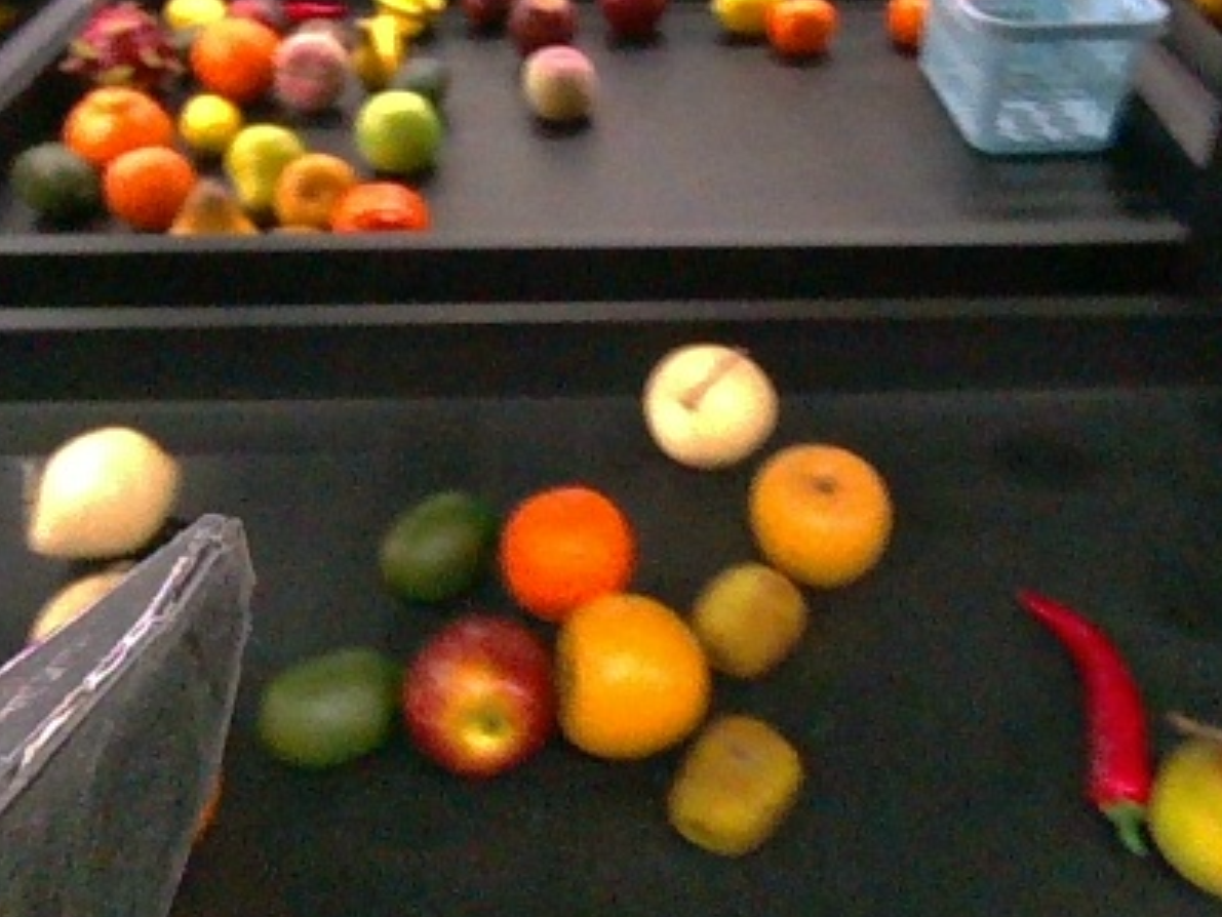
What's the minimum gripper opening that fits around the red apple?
8.4 cm.

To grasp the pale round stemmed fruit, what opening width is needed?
10.0 cm.

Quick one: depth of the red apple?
66.9 cm.

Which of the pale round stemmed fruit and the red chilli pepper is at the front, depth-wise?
The red chilli pepper.

